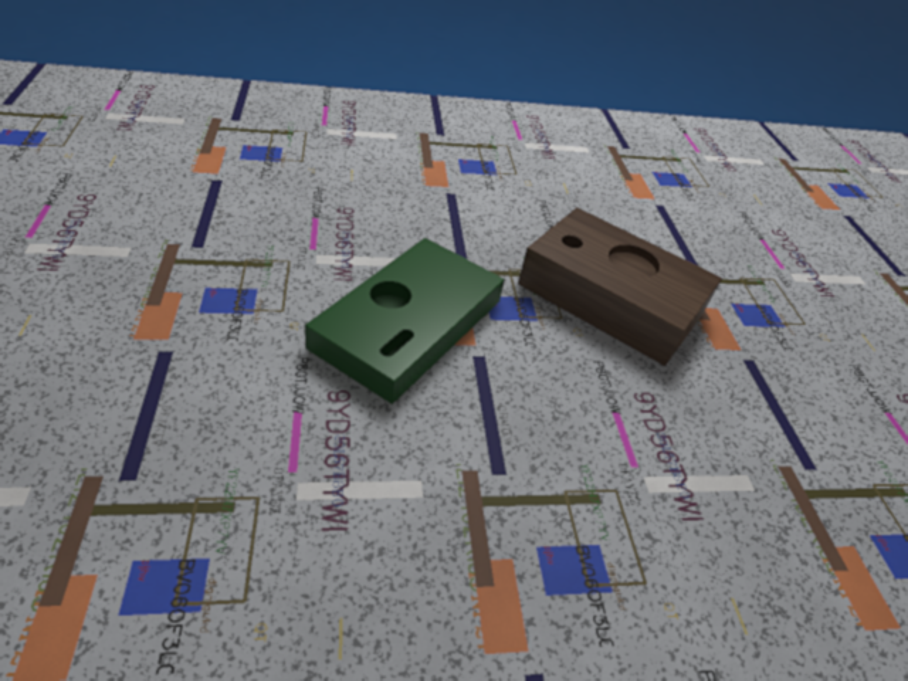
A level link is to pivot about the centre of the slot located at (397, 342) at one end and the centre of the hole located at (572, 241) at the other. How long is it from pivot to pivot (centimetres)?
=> 14.4
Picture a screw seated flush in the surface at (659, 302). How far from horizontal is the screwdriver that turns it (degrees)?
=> 90
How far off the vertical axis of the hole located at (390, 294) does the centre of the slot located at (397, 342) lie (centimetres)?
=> 4.0
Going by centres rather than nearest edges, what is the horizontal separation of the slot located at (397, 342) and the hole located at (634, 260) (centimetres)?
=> 16.8
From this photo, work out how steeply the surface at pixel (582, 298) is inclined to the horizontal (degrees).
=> 90
